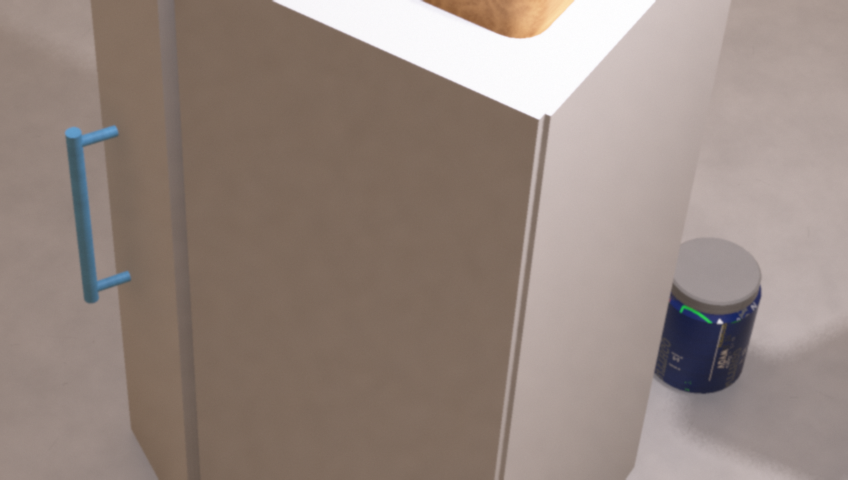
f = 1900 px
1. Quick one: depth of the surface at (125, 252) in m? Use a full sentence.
Looking through the camera, the surface at (125, 252) is about 1.38m away.
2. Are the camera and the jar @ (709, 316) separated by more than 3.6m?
No
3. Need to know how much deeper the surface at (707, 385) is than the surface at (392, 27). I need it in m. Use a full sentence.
The camera's distance to the surface at (707, 385) is greater than its distance to the surface at (392, 27) by 0.56m.
